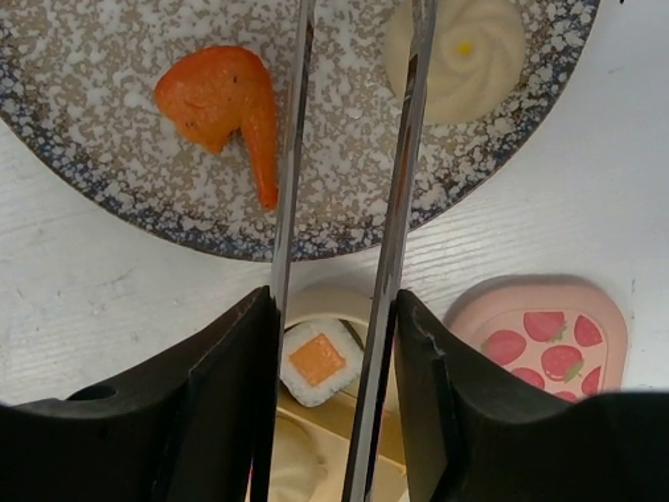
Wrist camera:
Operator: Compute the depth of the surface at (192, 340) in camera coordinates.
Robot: Its depth is about 4.1 inches.
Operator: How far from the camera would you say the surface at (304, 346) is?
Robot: Roughly 9.9 inches.
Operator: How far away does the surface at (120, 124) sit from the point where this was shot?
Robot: Somewhere near 9.3 inches.
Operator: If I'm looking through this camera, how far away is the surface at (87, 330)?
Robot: Roughly 10.8 inches from the viewpoint.
